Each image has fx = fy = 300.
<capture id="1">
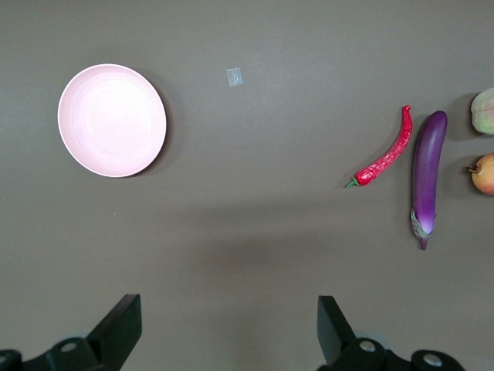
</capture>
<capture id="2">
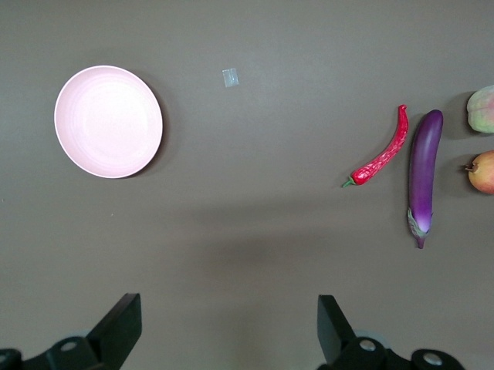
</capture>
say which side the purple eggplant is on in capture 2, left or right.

Right.

